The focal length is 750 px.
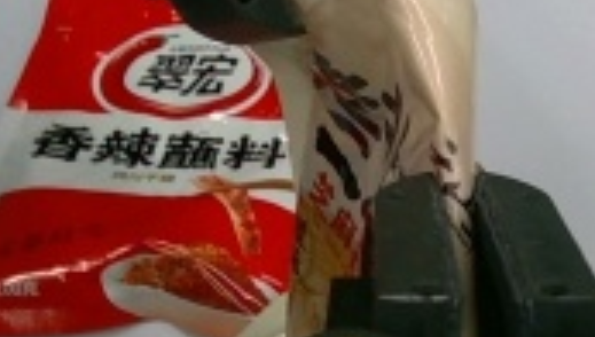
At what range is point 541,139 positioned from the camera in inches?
13.53

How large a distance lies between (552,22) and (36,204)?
0.274 meters

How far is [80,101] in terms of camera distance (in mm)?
369

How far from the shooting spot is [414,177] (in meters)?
0.095

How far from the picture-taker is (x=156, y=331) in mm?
291

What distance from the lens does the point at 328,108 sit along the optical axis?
11.3 cm

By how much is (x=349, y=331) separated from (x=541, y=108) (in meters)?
0.312

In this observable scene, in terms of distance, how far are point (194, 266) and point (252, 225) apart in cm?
2.9

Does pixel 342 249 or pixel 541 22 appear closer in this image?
pixel 342 249

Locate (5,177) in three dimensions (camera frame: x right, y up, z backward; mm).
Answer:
(-123, -4, -335)

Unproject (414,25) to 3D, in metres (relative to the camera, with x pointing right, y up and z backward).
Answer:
(0.014, 0.017, -0.088)

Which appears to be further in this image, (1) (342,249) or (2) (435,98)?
(1) (342,249)

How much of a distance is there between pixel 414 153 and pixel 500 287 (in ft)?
0.074

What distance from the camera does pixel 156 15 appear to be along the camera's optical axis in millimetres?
402

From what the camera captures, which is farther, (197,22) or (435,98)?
(197,22)

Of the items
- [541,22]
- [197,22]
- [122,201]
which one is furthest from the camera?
[541,22]

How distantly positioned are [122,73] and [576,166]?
0.222m

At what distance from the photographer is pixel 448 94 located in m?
0.089

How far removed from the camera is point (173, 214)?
29.8 cm

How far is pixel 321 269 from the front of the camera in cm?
14.4

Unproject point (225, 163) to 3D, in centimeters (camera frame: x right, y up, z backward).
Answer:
(-3.0, 0.2, -33.0)

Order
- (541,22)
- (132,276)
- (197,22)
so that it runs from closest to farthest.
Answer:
(197,22) < (132,276) < (541,22)
